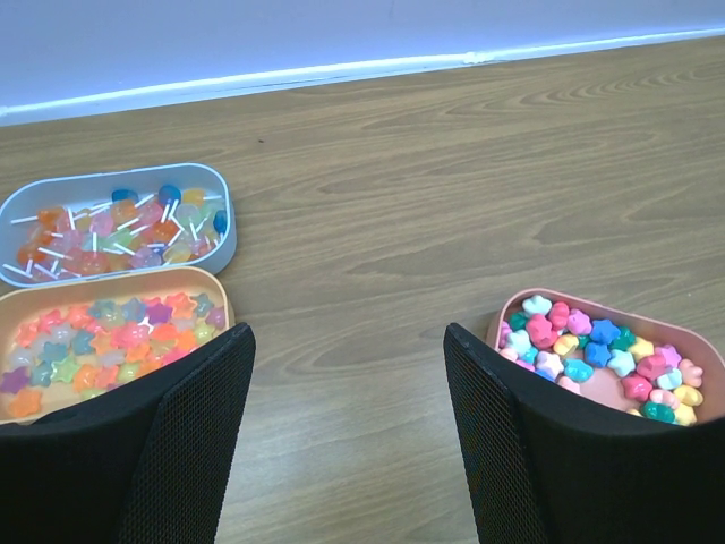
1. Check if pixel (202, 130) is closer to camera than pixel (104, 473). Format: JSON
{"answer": false}
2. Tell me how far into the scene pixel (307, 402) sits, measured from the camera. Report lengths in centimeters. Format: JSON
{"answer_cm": 36.4}
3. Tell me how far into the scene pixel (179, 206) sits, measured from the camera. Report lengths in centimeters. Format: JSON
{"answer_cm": 40.4}
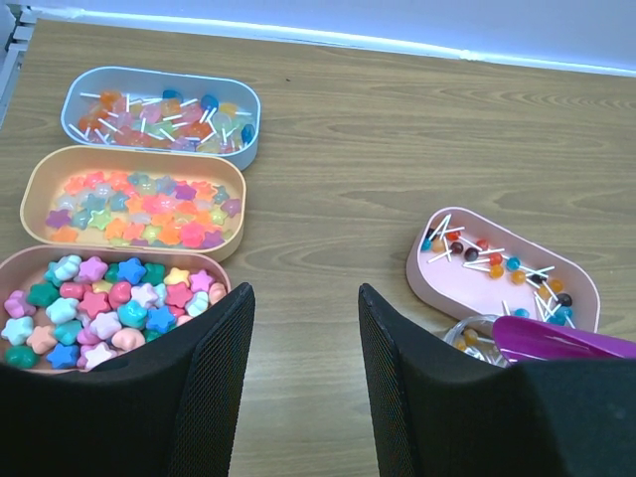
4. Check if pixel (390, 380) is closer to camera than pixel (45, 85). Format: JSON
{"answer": true}
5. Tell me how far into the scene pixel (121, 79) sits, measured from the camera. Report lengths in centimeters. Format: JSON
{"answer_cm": 41.2}
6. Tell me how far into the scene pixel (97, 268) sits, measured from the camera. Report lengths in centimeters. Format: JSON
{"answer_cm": 32.8}
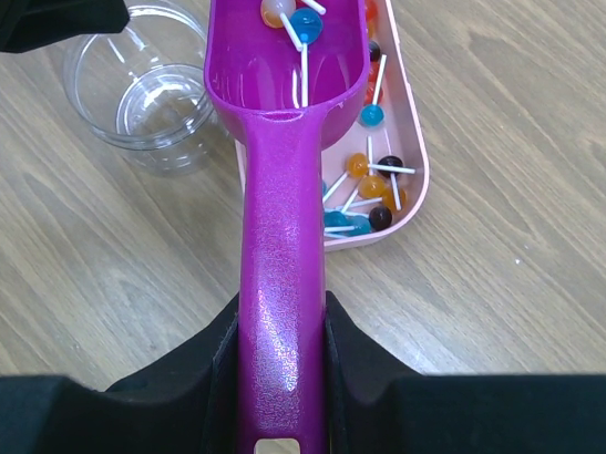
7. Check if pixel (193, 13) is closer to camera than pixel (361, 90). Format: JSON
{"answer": false}
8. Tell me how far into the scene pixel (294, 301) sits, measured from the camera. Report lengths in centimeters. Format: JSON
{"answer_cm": 10.9}
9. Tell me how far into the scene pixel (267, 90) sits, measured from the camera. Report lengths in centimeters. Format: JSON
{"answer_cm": 18.4}
